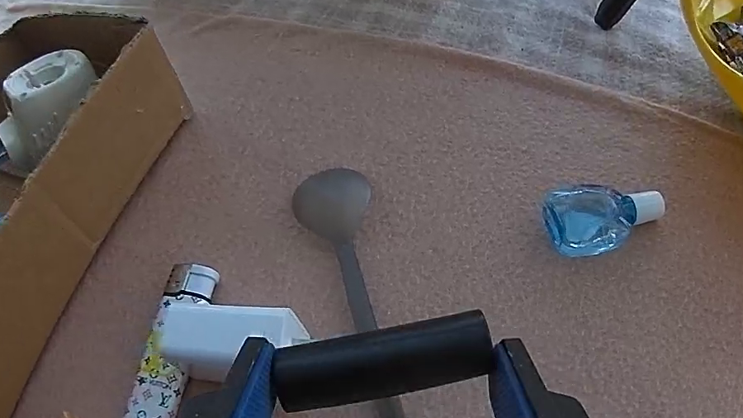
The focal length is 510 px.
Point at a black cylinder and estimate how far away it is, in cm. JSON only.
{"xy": [383, 358], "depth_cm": 11.5}
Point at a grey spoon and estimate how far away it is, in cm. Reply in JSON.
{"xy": [353, 288], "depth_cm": 20.3}
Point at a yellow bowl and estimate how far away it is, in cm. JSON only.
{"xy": [734, 90], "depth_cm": 19.7}
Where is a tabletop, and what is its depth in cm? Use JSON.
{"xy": [627, 387], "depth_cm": 17.1}
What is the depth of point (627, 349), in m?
0.18
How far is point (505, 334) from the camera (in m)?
0.19
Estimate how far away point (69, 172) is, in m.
0.20
